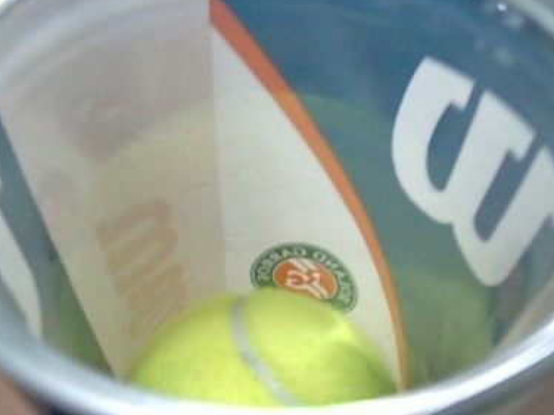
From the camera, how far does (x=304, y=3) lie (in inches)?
5.66

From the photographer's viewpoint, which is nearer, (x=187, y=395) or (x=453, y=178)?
(x=453, y=178)

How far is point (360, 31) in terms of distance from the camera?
0.144 meters

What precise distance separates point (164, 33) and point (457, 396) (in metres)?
0.110

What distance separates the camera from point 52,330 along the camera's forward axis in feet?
0.475

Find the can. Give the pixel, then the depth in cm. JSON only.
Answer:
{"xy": [478, 167], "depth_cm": 14.4}

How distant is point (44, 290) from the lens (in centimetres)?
14.0

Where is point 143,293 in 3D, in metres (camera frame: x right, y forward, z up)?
(-0.043, 0.182, -0.028)

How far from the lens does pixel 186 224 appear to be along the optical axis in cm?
17.9

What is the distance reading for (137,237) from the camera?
170 mm

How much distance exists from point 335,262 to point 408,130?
5.2 cm

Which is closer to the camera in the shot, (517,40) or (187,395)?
(517,40)

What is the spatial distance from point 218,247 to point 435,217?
2.79 inches

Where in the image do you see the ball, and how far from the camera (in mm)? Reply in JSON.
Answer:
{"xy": [265, 352], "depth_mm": 183}

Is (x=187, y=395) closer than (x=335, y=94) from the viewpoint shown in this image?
No

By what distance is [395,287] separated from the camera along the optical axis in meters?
0.176

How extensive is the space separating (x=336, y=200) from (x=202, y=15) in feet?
0.209

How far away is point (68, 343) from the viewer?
15.4 centimetres

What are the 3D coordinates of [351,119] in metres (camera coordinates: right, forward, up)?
(0.020, 0.156, 0.023)
